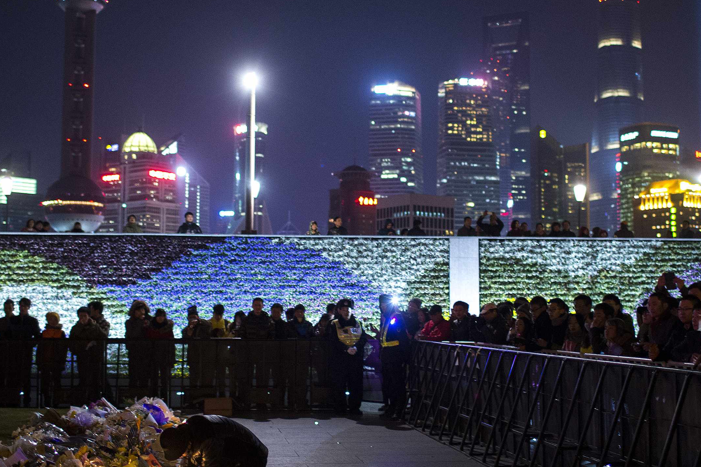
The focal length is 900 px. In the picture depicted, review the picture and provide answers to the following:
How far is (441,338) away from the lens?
15136mm

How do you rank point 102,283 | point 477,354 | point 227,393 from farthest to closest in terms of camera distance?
1. point 102,283
2. point 227,393
3. point 477,354

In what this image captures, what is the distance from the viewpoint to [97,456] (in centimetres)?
795

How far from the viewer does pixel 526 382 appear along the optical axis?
412 inches

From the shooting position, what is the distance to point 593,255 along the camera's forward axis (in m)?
27.4

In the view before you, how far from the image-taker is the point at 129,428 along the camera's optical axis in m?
9.25

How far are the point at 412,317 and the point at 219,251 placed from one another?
445 inches

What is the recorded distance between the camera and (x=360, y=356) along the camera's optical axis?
53.2 ft

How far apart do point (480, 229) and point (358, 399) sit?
12464 mm

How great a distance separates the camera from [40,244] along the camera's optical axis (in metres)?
25.9

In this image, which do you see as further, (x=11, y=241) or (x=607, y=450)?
(x=11, y=241)

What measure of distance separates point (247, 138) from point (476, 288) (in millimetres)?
8705

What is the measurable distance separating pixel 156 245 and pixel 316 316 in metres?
5.11

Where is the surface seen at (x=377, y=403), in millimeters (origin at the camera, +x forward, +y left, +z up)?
(18548, -564, -3517)

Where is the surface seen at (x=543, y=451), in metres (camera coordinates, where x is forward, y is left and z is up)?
(10.14, -2.19, -2.48)

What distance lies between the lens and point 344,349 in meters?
16.1

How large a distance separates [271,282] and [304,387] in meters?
9.96

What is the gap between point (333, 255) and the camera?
26.5m

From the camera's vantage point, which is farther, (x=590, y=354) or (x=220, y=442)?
(x=590, y=354)

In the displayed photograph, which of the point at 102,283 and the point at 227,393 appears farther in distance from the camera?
the point at 102,283

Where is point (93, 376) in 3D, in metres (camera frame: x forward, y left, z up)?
(16.09, 4.60, -2.57)

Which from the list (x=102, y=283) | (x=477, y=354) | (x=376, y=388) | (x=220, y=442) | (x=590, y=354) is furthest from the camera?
(x=102, y=283)

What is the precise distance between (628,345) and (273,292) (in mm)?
16661
